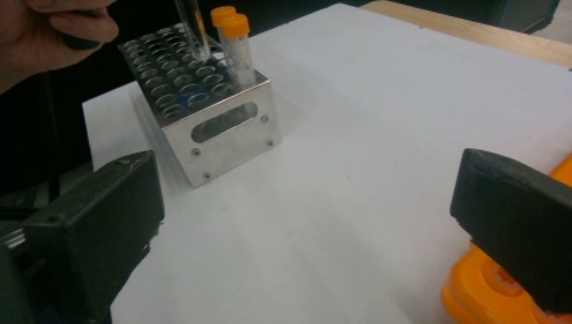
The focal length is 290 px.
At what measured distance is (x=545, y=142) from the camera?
255 mm

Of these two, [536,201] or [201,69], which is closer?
[536,201]

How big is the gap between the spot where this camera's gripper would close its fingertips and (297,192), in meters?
0.149

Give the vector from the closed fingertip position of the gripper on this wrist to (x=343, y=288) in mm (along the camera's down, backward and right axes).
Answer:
(78, -83, 30)

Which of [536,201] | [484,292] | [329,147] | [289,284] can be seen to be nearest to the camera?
[536,201]

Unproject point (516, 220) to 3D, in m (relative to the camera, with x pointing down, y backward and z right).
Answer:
(0.013, -0.066, 0.052)

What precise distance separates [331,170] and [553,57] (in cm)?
34.8

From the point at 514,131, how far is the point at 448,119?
0.056m

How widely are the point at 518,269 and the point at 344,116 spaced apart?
26.7 cm

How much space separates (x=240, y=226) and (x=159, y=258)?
69 millimetres

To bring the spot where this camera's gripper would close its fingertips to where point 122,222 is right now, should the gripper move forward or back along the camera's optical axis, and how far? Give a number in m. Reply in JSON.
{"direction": "back", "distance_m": 0.044}

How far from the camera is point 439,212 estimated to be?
22.4 centimetres

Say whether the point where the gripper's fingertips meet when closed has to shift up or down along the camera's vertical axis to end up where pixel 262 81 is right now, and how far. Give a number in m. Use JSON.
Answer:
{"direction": "up", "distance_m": 0.078}

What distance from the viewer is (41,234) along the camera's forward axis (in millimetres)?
53

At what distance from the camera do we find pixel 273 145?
30.4 centimetres

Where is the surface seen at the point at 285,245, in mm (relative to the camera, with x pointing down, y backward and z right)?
(64, -226, 0)

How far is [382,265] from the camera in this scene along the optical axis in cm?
20.2

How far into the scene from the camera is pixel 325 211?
24.1 cm

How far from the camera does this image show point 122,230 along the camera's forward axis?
0.225 feet

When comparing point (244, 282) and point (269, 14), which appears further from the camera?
point (269, 14)

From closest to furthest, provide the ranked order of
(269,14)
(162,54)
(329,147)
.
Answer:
(329,147) < (162,54) < (269,14)

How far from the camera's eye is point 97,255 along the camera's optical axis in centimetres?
6.1

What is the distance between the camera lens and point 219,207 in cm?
26.2

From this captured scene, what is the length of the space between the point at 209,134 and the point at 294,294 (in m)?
0.152

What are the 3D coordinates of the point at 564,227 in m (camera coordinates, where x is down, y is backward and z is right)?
(0.013, -0.057, 0.055)

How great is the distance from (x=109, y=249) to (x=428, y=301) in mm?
186
